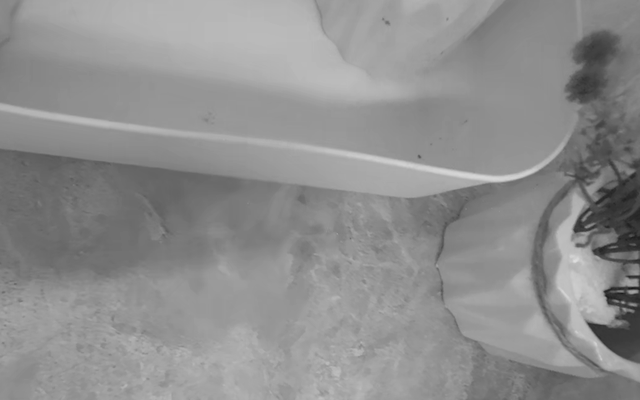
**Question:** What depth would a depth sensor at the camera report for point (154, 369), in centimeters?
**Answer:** The depth is 19.4 centimetres.

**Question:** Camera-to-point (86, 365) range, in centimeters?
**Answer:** Looks like 18.5 centimetres.

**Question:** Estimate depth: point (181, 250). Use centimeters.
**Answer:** 20.8 centimetres or so.

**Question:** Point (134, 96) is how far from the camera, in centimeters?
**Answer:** Maybe 21.0 centimetres.

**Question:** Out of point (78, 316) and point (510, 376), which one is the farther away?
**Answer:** Point (510, 376) is the farther one.

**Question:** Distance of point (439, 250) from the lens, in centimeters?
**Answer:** Around 25.4 centimetres.

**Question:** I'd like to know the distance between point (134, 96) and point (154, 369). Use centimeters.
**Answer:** It comes to 13.1 centimetres.

